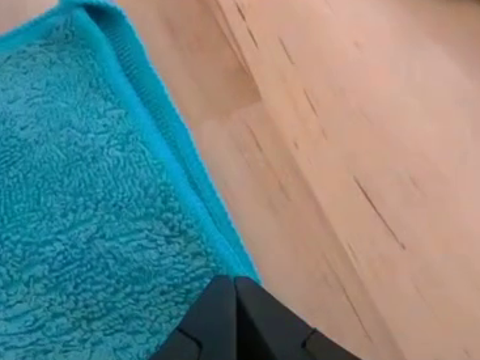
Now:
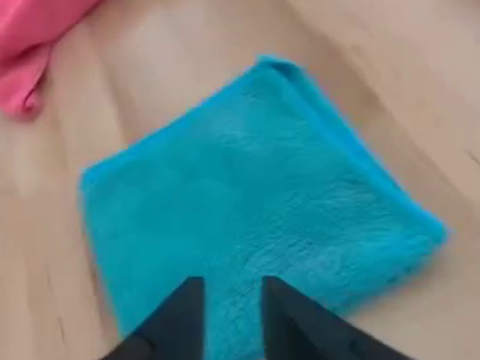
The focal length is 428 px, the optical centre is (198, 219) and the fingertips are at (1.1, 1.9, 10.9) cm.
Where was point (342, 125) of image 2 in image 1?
[179, 125]
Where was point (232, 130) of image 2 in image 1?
[10, 98]
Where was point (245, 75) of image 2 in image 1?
[45, 15]
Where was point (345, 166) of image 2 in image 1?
[168, 198]
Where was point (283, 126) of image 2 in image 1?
[88, 110]
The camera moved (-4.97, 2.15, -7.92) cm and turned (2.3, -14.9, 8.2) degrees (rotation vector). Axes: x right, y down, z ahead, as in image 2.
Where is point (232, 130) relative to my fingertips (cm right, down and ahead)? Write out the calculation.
In image 1: (10, 98)
Lens distortion: small
Without the rotation = (10, 98) rotated by (-2.3, 14.9, -8.2) degrees = (120, 143)
Parallax in x = 120 − 232 = -112 px
Pixels from centre = 120 − 198 = -78 px
Depth = (focal length × move right − pixels from centre × move ahead) ÷ parallax = (428 × (-4.97) − (-78) × (-7.92)) ÷ (-112) = (-2127.16 − 617.76) ÷ (-112) = -2744.92 ÷ (-112) = 24.5 cm
Right of the camera = (x − centre x) × depth ÷ focal length = (232 − 198) × 24.5 ÷ 428 = 1.9 cm
Down from the camera = (y − centre y) × depth ÷ focal length = (130 − 219) × 24.5 ÷ 428 = -5.1 cm
Offset = (right, down, depth) − fingertips = (1.9, -5.1, 24.5) − (1.1, 1.9, 10.9) = (0.8, -7.0, 13.6) cm
Between the fingers? no
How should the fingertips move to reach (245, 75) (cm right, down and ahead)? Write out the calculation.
In image 1: (45, 15)
Lens distortion: small
Without the rotation = (45, 15) rotated by (-2.3, 14.9, -8.2) degrees = (140, 62)
Parallax in x = 140 − 245 = -105 px
Pixels from centre = 140 − 198 = -58 px
Depth = (focal length × move right − pixels from centre × move ahead) ÷ parallax = (428 × (-4.97) − (-58) × (-7.92)) ÷ (-105) = (-2127.16 − 459.36) ÷ (-105) = -2586.52 ÷ (-105) = 24.6 cm
Right of the camera = (x − centre x) × depth ÷ focal length = (245 − 198) × 24.6 ÷ 428 = 2.7 cm
Down from the camera = (y − centre y) × depth ÷ focal length = (75 − 219) × 24.6 ÷ 428 = -8.3 cm
Offset = (right, down, depth) − fingertips = (2.7, -8.3, 24.6) − (1.1, 1.9, 10.9) = (1.6, -10.2, 13.7) cm
Between the fingers? no
